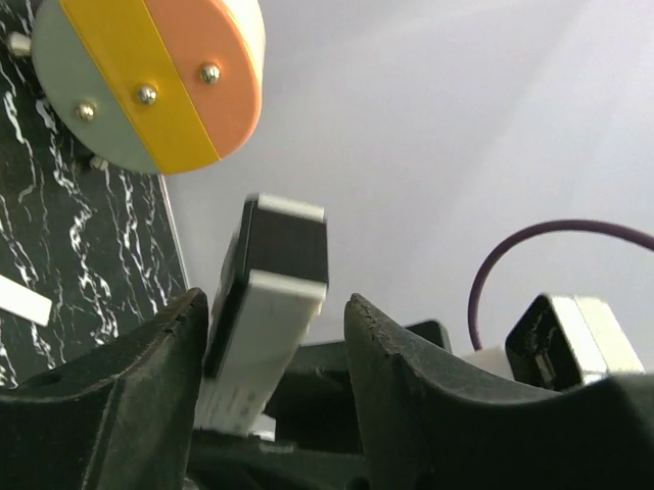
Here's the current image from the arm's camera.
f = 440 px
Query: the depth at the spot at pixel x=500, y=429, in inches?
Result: It's about 1.9 inches away.
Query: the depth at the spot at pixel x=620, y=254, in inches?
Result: It's about 28.6 inches away.
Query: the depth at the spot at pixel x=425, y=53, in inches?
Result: It's about 28.5 inches away.
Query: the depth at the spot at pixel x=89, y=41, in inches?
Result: It's about 16.5 inches away.
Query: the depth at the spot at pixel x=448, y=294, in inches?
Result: It's about 30.5 inches away.
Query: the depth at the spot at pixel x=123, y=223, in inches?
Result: It's about 23.5 inches away.
